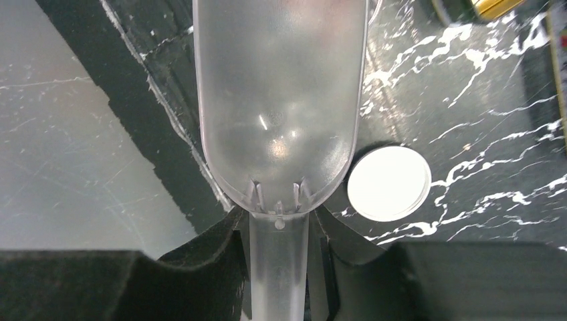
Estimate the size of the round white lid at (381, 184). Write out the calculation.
Real span ≈ 8.8 cm
Edges: (348, 184), (430, 184)
Span in the image = 430 − 348 = 82 px
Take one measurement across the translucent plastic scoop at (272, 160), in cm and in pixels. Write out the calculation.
Real span ≈ 5.4 cm
Edges: (207, 160), (350, 160)
Span in the image = 350 − 207 = 143 px
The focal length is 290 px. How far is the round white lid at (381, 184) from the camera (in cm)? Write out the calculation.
Distance = focal length × real span ÷ span in the image = 290 × 8.8 ÷ 82 = 31.1 cm
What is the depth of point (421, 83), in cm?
27.4
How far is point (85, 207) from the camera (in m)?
0.342
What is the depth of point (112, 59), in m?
0.277
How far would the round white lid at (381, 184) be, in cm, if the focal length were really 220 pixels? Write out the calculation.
Distance = focal length × real span ÷ span in the image = 220 × 8.8 ÷ 82 = 23.6 cm
